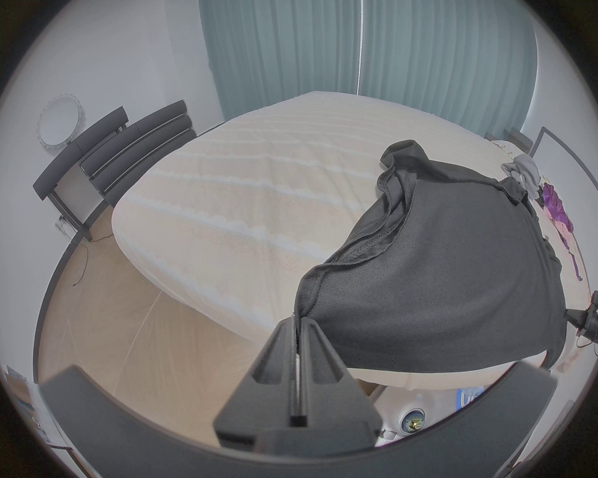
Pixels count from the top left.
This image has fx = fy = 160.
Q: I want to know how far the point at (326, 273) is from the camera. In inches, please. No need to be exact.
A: About 5 inches
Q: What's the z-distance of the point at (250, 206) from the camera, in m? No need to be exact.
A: About 0.19 metres
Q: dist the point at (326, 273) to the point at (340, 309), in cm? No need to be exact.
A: About 3 centimetres
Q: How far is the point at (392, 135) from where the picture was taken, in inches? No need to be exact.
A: About 13 inches
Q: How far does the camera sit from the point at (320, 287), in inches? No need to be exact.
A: About 5 inches
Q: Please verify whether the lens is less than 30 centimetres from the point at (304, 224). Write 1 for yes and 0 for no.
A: 1
